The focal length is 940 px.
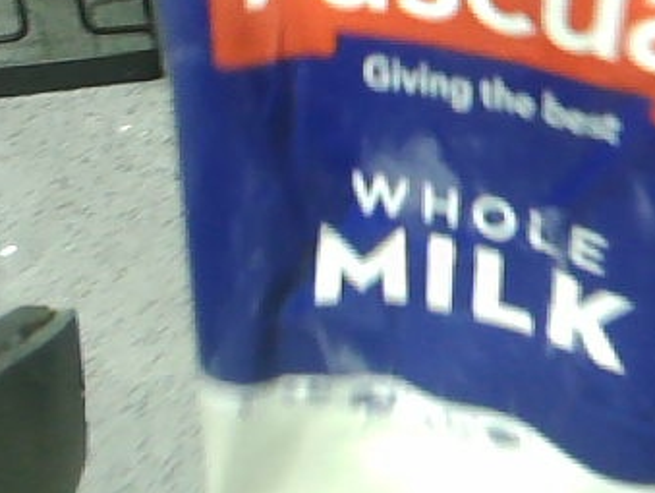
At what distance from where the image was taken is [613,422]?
0.276 feet

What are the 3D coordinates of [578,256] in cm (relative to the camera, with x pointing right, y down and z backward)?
(2.1, 0.1, -7.9)

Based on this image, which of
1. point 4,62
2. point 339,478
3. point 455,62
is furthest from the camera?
point 4,62

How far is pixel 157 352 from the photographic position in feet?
0.924

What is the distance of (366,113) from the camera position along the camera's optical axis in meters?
0.080

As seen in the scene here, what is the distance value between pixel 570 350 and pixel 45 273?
25.0cm

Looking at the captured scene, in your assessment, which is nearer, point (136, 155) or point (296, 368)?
point (296, 368)

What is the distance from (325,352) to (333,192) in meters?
0.016

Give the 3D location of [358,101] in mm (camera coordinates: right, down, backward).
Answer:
(3, -12, -79)

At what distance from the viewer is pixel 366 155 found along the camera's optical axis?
0.081 metres

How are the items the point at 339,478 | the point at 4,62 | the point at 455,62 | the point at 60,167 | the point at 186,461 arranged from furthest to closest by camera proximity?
the point at 4,62 → the point at 60,167 → the point at 186,461 → the point at 339,478 → the point at 455,62

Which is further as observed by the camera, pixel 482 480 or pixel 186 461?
pixel 186 461

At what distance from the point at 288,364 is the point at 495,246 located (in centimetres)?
2.4

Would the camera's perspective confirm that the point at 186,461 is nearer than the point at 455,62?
No

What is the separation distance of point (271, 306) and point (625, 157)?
0.035 meters

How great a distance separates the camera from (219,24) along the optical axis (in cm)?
7.9

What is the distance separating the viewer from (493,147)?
7.8 cm

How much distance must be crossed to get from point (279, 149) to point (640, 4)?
0.108 feet

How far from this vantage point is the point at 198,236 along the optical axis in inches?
3.48

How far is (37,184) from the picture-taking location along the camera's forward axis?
34.3cm

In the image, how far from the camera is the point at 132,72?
393mm

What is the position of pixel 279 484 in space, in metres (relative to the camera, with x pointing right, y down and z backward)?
(-0.005, 0.024, -0.099)
